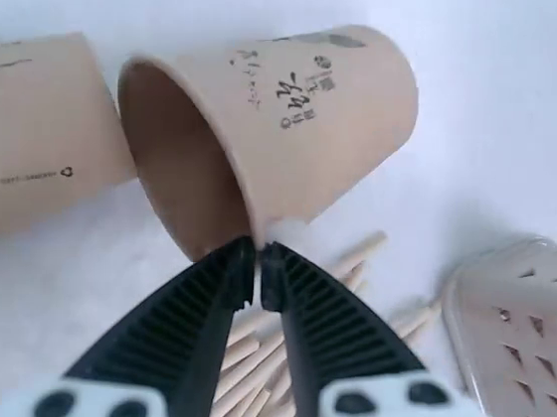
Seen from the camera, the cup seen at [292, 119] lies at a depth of thirteen centimetres.
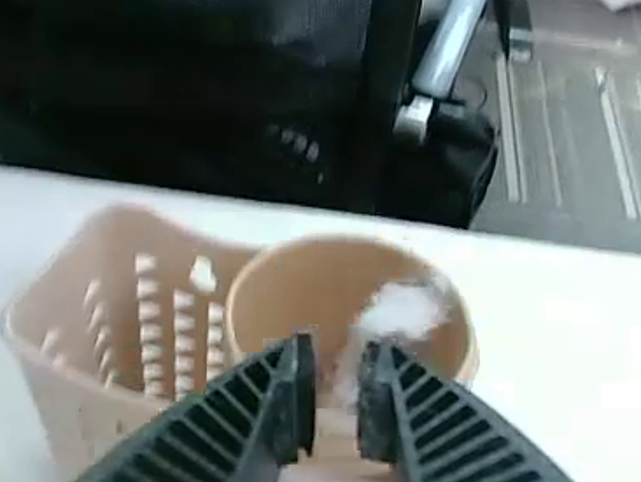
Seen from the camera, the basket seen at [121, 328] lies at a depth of thirty-two centimetres.
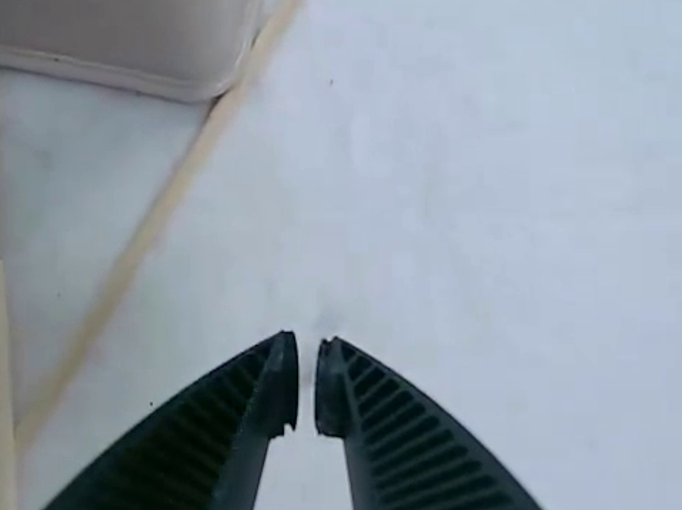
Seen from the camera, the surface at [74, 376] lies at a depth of twenty centimetres.
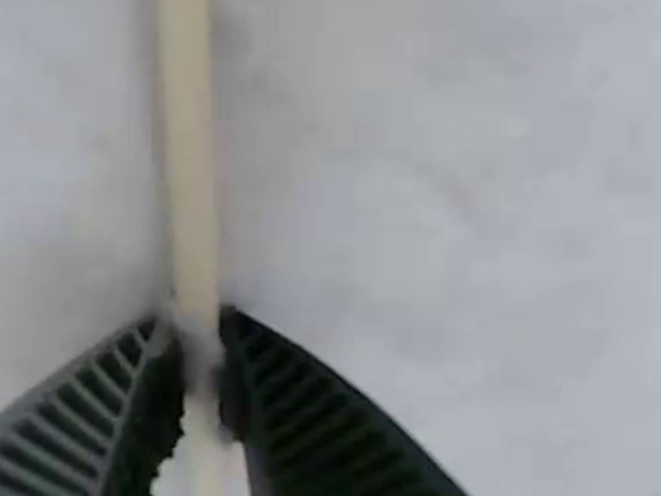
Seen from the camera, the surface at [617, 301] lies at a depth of thirteen centimetres.
